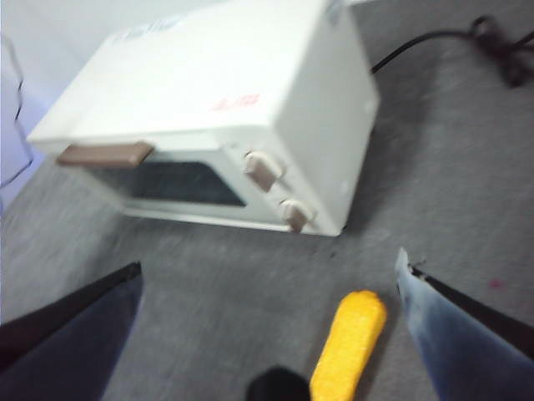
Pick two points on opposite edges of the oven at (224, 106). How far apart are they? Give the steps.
Real span ~ 40.0 cm
Opposite edges: (65, 90), (373, 122)
Apparent span = sqrt((373 - 65)**2 + (122 - 90)**2) = 310 px
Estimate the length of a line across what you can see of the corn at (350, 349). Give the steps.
Real span ~ 3.8 cm
Opposite edges: (326, 340), (369, 356)
Apparent span = sqrt((369 - 326)**2 + (356 - 340)**2) = 46 px
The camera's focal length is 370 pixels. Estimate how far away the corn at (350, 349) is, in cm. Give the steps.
Distance from the camera = focal length * real span / apparent span = 370 * 3.8 / 46 = 30.6 cm
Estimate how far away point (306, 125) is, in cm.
32.0
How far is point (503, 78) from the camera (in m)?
0.465
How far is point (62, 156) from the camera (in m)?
0.422
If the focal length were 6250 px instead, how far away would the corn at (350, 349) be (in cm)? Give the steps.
Distance from the camera = focal length * real span / apparent span = 6250 * 3.8 / 46 = 516.3 cm
